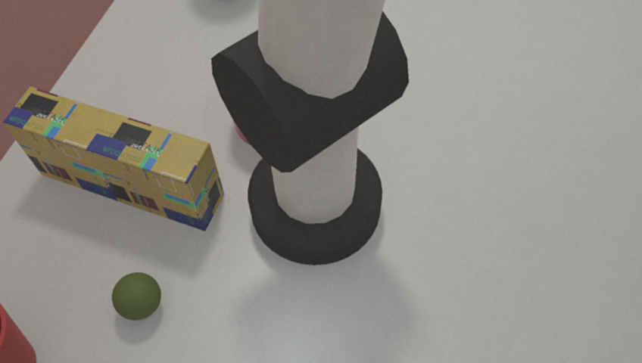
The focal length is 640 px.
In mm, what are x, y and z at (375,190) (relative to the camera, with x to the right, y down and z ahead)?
(48, 8, 565)

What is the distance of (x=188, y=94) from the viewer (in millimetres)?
668

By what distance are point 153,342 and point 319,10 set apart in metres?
0.34

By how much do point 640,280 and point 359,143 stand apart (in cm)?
28.0

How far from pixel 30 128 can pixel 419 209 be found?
0.35m

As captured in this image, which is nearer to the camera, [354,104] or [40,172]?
[354,104]

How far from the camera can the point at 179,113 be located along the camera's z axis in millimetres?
655

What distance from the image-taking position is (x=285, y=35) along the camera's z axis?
1.131 ft

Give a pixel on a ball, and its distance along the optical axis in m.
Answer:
(136,296), 0.515 m

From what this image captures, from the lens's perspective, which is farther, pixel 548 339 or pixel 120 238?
pixel 120 238

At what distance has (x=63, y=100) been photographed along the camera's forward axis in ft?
1.82

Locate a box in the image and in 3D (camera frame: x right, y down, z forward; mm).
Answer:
(118, 157), at (-166, -20, 524)

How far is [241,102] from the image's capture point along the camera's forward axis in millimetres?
423

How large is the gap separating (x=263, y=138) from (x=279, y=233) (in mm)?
136

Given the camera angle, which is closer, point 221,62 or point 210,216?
point 221,62

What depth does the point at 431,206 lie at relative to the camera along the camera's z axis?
59.6 cm

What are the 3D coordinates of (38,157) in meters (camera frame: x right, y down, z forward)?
(-0.258, -0.022, 0.583)

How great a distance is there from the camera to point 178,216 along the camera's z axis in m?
0.58

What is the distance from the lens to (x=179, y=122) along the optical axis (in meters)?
0.65
